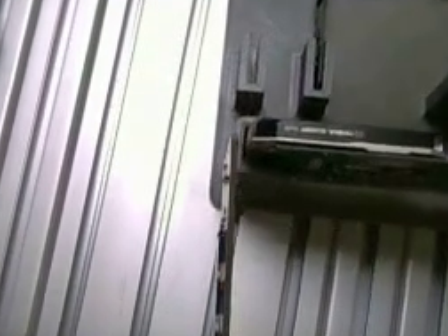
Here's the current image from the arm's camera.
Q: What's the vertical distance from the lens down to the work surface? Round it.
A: The camera is at 0.38 m.
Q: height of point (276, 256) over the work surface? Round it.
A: Its height is 0.00 m.
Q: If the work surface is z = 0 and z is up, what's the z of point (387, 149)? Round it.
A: Its height is 0.08 m.
